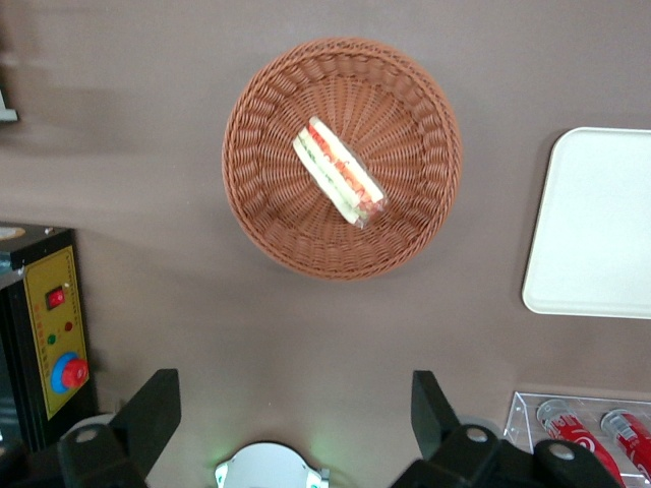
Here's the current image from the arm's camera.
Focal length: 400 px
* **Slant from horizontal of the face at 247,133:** 62°
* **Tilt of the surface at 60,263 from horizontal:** 89°
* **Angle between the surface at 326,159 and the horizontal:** 40°
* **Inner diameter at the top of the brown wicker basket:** 27.4 centimetres
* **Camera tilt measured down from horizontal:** 72°
